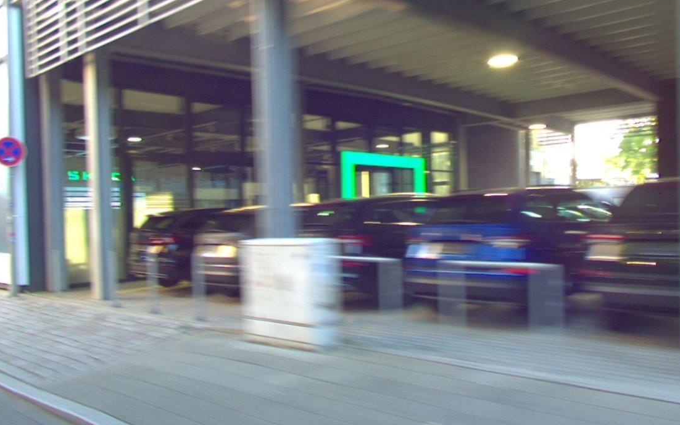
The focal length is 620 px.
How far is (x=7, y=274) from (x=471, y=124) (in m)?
16.5

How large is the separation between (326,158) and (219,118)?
23.1 ft

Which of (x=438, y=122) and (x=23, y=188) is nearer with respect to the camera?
(x=23, y=188)

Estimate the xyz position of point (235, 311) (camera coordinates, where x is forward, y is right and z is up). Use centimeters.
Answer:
(948, -158, -147)

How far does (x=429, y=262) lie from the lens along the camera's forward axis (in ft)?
23.7

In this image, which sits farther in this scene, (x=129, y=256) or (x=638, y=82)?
(x=638, y=82)

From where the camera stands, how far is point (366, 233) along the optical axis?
8487mm

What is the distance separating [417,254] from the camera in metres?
7.40

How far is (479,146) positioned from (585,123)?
473 cm

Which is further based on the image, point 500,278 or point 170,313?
point 170,313

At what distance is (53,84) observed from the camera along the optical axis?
13.3 m

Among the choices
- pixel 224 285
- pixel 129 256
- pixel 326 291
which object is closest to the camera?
pixel 326 291

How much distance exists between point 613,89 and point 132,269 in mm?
15761

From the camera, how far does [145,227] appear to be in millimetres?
12425

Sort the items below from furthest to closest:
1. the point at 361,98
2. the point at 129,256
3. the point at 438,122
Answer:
the point at 438,122, the point at 361,98, the point at 129,256

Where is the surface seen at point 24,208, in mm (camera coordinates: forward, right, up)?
(13260, -6567, 74)

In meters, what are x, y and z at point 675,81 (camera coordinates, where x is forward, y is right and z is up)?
(18.59, 10.41, 3.94)

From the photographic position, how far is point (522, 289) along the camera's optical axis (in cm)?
666

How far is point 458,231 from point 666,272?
7.44 feet

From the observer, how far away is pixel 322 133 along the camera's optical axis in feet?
95.6

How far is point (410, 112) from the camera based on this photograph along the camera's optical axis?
2238 cm

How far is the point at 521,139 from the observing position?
2826 cm

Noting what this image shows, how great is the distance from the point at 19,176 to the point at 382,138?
53.2 ft
